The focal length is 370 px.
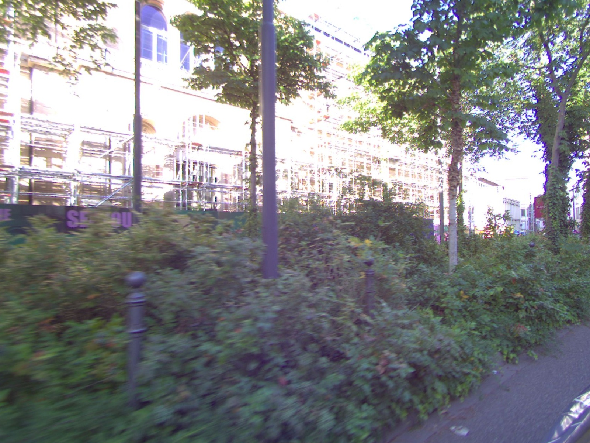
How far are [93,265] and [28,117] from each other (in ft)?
50.2

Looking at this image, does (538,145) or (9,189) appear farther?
(9,189)

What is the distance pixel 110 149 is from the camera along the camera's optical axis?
18.5 meters

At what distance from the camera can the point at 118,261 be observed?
3.29 metres

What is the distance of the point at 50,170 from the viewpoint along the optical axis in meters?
15.4

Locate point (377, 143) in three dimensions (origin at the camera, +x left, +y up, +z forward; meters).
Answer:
(-8.28, 7.45, 36.52)

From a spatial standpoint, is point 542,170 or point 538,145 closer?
point 538,145

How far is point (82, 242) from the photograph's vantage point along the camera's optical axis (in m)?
3.25

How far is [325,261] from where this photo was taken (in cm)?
465

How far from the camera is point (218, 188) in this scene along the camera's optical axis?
23.7 meters

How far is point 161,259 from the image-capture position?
359cm

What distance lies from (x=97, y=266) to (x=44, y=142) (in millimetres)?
17917

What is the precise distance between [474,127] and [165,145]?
15651mm

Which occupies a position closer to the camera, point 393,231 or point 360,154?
point 393,231

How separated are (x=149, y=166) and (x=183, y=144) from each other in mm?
2533

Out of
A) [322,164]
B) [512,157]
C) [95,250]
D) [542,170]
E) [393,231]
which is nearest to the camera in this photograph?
[95,250]

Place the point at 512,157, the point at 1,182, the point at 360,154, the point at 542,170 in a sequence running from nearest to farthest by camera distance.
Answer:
the point at 542,170, the point at 1,182, the point at 512,157, the point at 360,154

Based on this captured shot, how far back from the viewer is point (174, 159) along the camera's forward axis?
21.5 meters

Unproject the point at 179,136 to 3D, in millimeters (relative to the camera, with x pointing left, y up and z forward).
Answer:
(6867, 4877, 21654)

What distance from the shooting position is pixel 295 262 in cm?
487

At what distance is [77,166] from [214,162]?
22.1ft

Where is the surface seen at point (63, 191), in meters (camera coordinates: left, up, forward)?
(11.08, 1.38, 17.43)

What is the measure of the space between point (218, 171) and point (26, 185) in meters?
10.2
